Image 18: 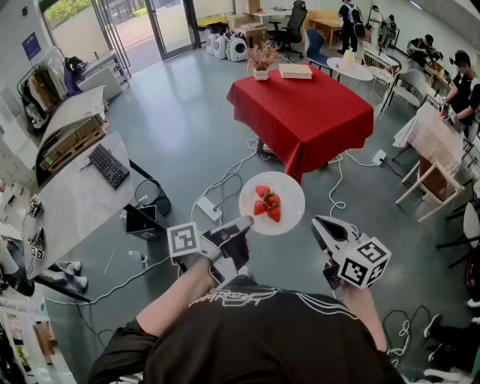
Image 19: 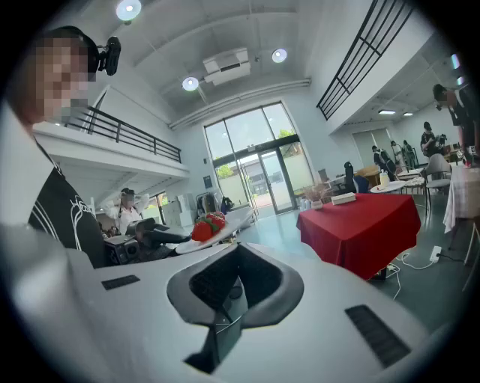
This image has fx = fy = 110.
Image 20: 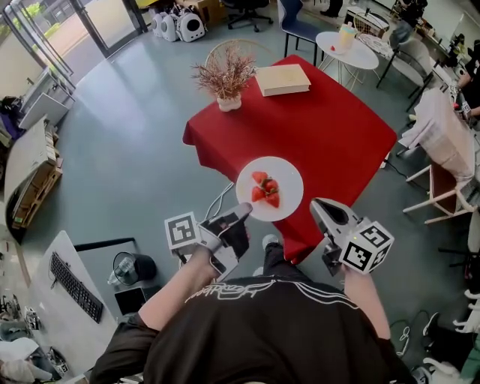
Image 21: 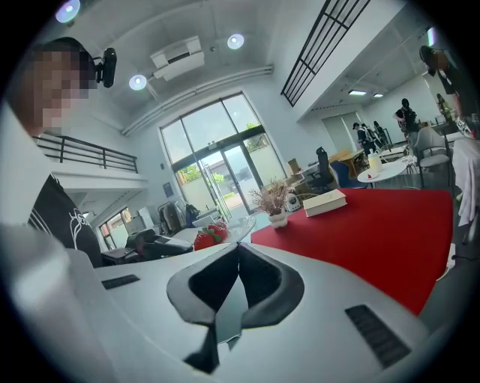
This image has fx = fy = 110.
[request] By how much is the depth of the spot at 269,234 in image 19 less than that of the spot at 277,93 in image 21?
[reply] 0.88 meters
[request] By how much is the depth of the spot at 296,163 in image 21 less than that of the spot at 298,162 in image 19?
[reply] 0.87 meters
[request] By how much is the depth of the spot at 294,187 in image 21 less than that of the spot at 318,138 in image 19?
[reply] 0.72 meters
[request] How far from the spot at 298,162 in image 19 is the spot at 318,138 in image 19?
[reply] 1.22 meters
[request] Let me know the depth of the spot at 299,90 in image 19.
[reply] 3.57 meters
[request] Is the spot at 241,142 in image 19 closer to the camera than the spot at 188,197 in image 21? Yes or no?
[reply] no
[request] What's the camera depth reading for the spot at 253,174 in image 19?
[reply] 4.21 meters
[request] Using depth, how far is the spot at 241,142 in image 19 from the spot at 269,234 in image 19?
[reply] 3.46 meters
